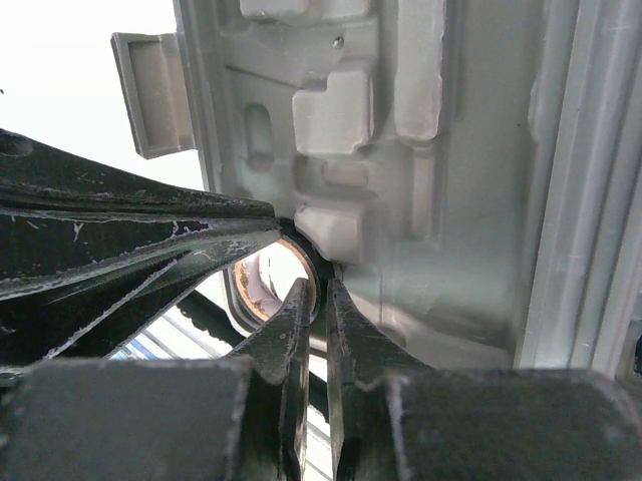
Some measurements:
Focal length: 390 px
The distance between the camera and pixel 388,193 comes out to 13 cm.
How much farther pixel 269,251 is than pixel 557,208 from the camera: 6 cm.
The distance between the lens and pixel 421,341 is 15 cm.
From the lens, pixel 314,218 is about 14 cm away.
Along the camera's viewing axis, pixel 428,64 is 10 cm out.
From where the picture was taken, pixel 434,209 is about 13 cm away.
